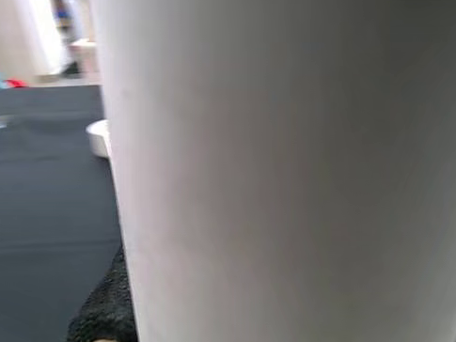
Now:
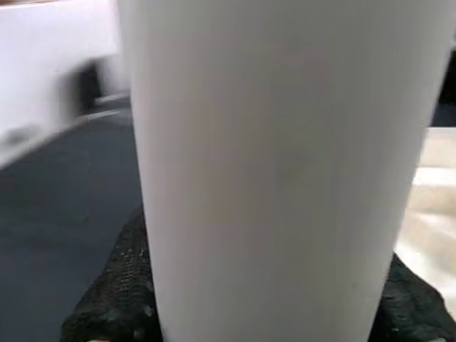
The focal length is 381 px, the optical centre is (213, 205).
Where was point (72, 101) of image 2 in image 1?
out of view
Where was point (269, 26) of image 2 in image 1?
out of view
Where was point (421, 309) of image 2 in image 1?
on the gripper
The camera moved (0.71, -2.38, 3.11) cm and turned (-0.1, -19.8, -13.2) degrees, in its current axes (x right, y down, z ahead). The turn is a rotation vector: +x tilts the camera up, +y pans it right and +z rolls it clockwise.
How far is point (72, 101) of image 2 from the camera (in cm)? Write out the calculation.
In image 1: out of view, so can't triangulate
Estimated depth ≈ 71.9 cm
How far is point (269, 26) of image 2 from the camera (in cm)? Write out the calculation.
In image 1: out of view, so can't triangulate
Estimated depth ≈ 4.0 cm
